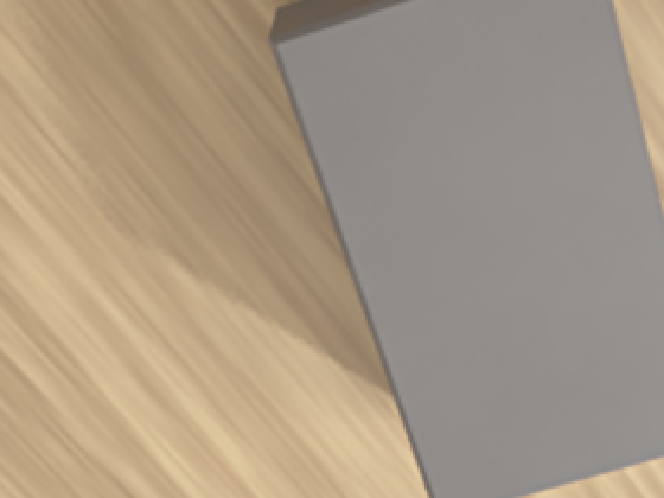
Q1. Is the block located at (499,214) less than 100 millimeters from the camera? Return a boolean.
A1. False

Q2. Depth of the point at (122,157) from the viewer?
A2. I'd say 233 millimeters.

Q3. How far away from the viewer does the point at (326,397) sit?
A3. Maybe 258 millimeters.

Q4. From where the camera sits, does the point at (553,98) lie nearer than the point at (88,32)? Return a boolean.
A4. True

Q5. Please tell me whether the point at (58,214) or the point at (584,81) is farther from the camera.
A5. The farther one is the point at (58,214).

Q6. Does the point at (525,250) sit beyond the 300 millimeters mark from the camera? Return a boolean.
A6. False

